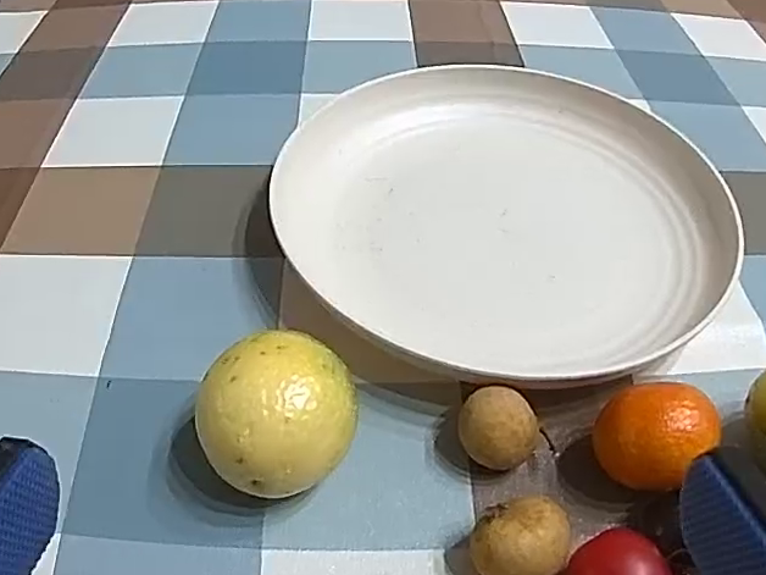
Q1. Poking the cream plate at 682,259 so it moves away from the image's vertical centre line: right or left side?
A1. Left

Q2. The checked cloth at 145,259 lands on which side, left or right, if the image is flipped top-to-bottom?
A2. Left

